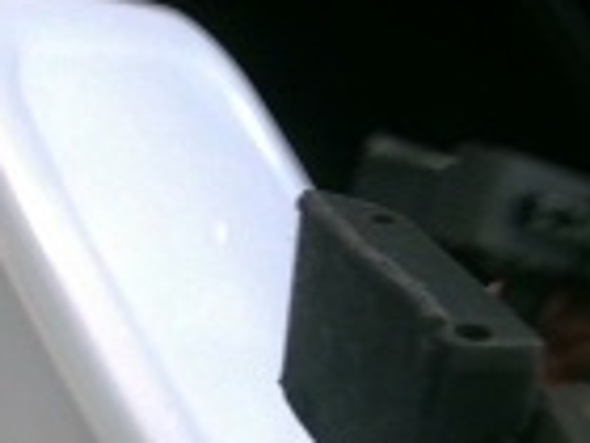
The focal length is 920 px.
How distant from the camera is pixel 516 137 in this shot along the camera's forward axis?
1325 millimetres

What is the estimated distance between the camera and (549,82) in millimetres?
1307

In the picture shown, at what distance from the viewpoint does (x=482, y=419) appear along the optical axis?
81 mm

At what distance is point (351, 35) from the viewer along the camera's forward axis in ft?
4.474

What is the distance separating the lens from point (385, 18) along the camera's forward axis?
1.347 meters

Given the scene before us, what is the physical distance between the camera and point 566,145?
1310mm
